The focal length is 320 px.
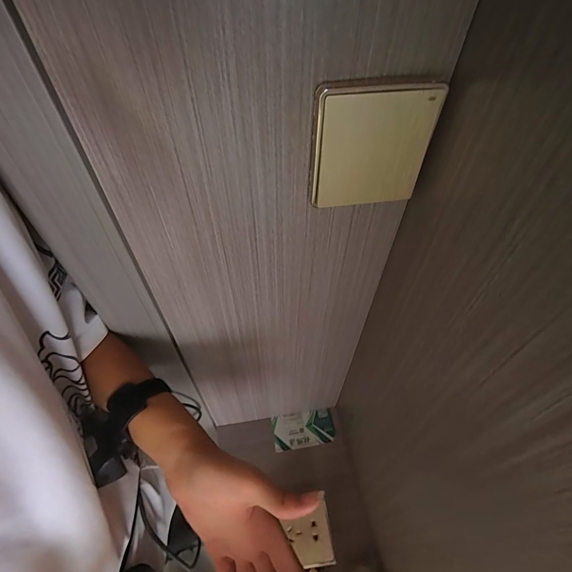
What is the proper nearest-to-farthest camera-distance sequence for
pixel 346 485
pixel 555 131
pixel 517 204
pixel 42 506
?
pixel 555 131
pixel 517 204
pixel 42 506
pixel 346 485

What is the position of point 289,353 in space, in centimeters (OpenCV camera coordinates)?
(0.5, 9.4, 45.1)

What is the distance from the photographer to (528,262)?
17.2 cm

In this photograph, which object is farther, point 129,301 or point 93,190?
point 129,301

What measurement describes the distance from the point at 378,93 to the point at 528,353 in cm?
17.4

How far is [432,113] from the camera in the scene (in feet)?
0.71

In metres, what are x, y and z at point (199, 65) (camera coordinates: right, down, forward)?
(-0.049, -0.124, 0.182)

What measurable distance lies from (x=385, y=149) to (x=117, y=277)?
0.26 meters

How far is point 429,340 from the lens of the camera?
10.94 inches

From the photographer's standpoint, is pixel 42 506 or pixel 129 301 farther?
pixel 129 301

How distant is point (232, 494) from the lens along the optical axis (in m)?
0.26

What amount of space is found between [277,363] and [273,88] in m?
0.35

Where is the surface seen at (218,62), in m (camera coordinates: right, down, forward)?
(-0.038, -0.125, 0.182)

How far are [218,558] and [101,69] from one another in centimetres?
38.5

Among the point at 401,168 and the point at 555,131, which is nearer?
the point at 555,131

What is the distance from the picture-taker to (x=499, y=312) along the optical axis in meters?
0.20

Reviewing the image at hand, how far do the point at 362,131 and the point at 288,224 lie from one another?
0.10 m

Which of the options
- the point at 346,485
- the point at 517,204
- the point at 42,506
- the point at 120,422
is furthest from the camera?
the point at 346,485

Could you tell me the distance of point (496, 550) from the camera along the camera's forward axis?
37.9 centimetres

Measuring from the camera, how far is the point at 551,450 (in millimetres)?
169

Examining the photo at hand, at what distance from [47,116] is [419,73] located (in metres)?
0.23

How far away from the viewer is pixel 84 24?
0.16 metres

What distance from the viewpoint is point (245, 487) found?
10.35 inches
